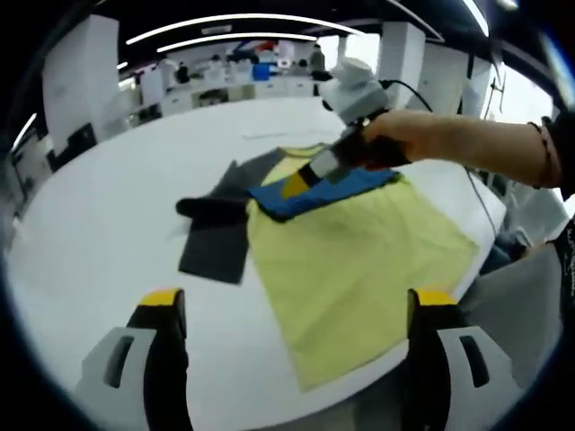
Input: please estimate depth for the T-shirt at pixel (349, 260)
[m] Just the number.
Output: 0.228
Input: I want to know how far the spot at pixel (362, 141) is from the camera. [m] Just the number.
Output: 0.189
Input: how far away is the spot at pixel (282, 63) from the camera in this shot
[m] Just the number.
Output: 4.195
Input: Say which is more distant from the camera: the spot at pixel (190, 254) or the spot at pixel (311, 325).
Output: spot at pixel (190, 254)
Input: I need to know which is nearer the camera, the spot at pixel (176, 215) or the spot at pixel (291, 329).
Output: spot at pixel (291, 329)
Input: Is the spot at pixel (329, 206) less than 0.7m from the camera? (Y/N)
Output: Y
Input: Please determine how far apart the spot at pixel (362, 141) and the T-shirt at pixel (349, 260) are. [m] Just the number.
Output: 0.144
